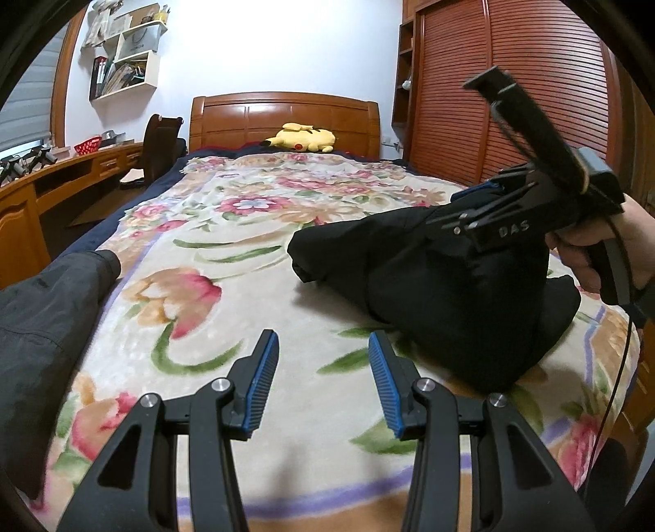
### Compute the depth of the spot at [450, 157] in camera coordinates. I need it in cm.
121.9 centimetres.

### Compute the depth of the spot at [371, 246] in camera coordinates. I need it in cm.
24.2 centimetres.

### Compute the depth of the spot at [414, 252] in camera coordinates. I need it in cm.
22.4 centimetres.

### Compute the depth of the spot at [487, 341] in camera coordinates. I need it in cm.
18.0 centimetres.

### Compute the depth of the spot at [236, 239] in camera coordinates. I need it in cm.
44.6 centimetres.

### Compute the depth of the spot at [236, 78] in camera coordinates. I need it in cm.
137.6 centimetres.

